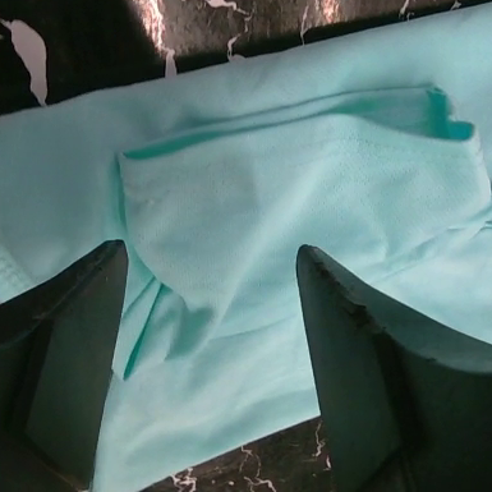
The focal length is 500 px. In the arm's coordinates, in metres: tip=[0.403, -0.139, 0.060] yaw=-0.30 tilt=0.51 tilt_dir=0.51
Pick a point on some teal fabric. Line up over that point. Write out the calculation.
Teal fabric: pixel (441, 150)
Where the gripper would land: (190, 220)
Offset right in the picture ≈ 0.102 m
Offset up in the picture ≈ 0.011 m
Picture right, in the arm's axes = (cos(yaw), sin(yaw)) = (cos(-0.30), sin(-0.30)) = (0.955, -0.296)
Picture up, in the arm's axes = (-sin(yaw), cos(yaw)) = (0.296, 0.955)
Move = offset right × picture right + offset up × picture up = 0.102 × (0.955, -0.296) + 0.011 × (0.296, 0.955) = (0.101, -0.020) m
New position = tip + move = (0.403, -0.139) + (0.101, -0.020) = (0.504, -0.159) m
Distance to move = √(0.101² + (-0.020)²) = 0.103 m
Lined up to begin with (within 0.02 m)? 0.103 ≥ 0.02, so no
